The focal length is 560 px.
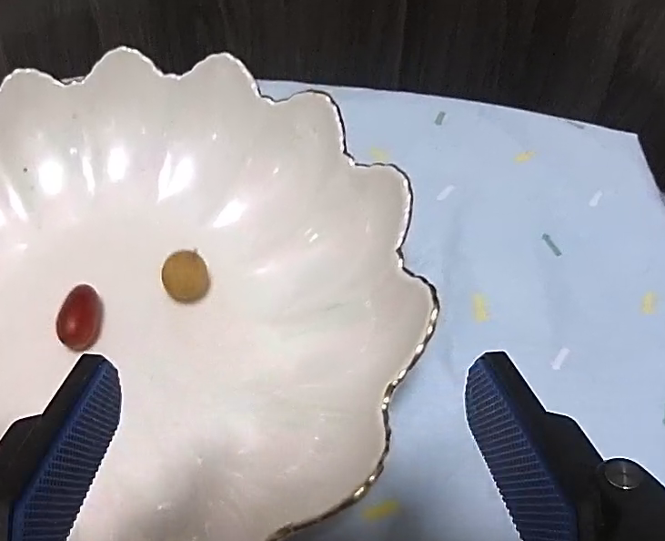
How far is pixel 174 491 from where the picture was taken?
0.21m

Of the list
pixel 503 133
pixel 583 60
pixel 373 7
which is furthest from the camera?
pixel 373 7

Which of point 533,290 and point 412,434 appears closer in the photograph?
point 412,434

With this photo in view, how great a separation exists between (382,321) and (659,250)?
188mm

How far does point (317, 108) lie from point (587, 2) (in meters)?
0.27

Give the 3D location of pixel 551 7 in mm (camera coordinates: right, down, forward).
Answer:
(185, -210, 401)

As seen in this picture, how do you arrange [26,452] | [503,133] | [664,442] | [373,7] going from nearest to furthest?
[26,452] → [664,442] → [503,133] → [373,7]

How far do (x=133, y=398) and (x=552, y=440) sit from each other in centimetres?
19.2

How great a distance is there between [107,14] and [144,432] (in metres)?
0.36

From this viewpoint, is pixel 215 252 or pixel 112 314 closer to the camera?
pixel 112 314

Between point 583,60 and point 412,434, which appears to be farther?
point 583,60

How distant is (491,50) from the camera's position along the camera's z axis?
19.28 inches

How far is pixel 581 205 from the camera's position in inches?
12.22

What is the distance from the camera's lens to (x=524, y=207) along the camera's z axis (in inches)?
12.22

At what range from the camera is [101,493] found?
20.3cm

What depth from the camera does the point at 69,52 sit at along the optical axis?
0.42 m

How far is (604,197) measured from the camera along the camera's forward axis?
313 mm

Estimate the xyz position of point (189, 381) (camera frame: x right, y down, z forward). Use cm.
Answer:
(-6.2, 4.9, 23.7)

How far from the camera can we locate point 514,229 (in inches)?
11.83

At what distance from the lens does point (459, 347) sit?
258 millimetres

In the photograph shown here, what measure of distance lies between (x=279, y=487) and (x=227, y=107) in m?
0.19

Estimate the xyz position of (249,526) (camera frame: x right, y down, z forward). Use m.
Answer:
(-0.026, 0.085, 0.171)

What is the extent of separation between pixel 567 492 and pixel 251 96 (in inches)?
9.65
